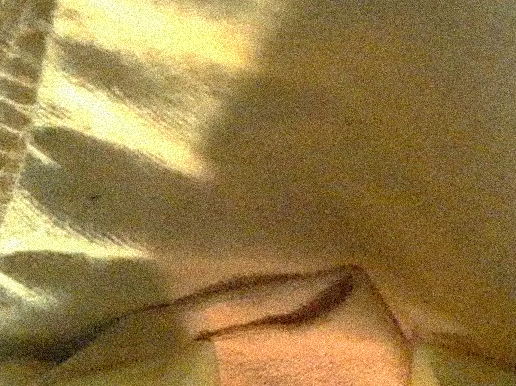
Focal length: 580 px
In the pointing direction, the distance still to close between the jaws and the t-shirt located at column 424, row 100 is 1 cm.
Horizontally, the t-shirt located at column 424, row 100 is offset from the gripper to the right.
